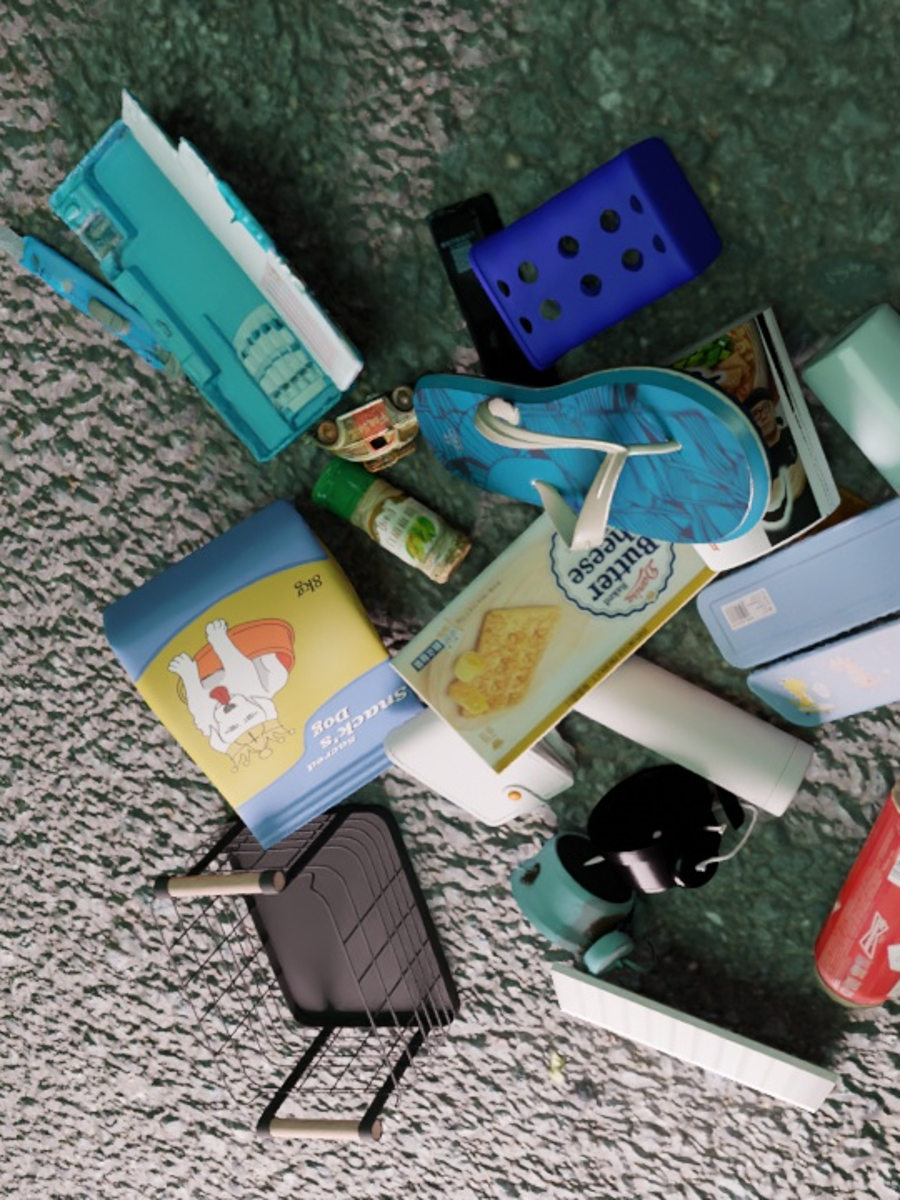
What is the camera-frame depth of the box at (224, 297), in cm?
99.5
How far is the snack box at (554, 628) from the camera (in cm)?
98.2
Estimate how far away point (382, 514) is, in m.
1.028
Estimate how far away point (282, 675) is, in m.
1.019
